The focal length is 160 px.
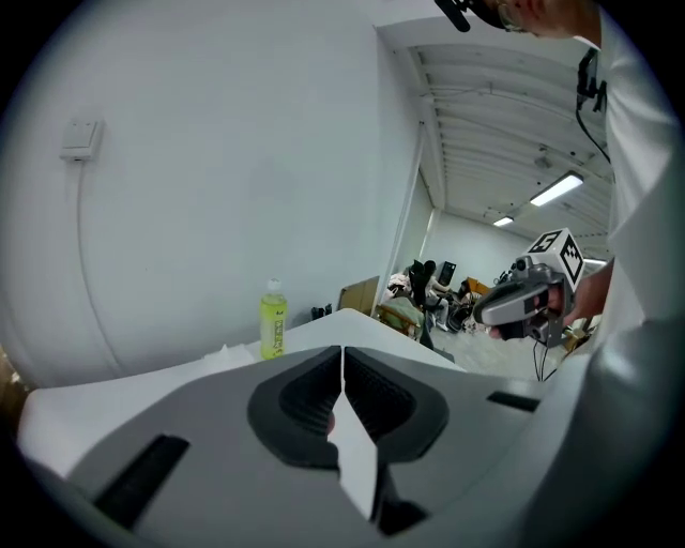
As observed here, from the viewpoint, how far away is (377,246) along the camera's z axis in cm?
130.6

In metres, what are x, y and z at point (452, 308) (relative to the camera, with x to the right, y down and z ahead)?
(2.281, 0.787, 2.979)

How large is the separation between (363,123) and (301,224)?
24.94 inches

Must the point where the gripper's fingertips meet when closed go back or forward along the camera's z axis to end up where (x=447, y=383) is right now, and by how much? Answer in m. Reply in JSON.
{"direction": "back", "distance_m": 0.059}

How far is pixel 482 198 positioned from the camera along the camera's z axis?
2951 millimetres

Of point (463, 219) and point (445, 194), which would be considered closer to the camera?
point (445, 194)

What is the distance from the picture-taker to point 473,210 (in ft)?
13.023

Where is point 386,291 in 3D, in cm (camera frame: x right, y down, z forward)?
(65.4, 30.6, 237.5)

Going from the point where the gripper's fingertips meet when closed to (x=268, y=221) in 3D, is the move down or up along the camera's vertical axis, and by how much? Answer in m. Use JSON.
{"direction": "up", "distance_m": 0.213}

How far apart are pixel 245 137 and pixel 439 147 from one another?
8.502ft

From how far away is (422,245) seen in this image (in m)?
4.822

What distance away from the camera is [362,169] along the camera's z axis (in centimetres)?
78.5

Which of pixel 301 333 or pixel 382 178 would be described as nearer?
pixel 301 333

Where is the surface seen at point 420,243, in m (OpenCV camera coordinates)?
(2.172, -0.794, 4.300)

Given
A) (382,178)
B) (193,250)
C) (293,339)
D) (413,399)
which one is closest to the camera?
(413,399)

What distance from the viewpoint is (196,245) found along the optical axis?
1.052ft

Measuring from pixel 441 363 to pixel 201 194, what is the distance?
2.844 feet

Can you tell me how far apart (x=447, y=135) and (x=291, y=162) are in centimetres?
244.5

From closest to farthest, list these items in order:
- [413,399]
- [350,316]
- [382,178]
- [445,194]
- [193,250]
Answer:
[413,399], [193,250], [350,316], [382,178], [445,194]

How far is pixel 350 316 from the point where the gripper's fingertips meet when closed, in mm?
570

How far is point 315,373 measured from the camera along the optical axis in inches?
2.98

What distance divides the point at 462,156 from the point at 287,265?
303.7 centimetres

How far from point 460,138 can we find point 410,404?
9.187ft

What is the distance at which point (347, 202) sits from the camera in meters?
0.777

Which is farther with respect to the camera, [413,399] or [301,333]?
[301,333]

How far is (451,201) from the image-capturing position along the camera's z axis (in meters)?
4.140

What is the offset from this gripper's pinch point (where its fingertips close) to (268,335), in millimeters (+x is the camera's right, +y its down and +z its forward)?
(-179, 93, 224)
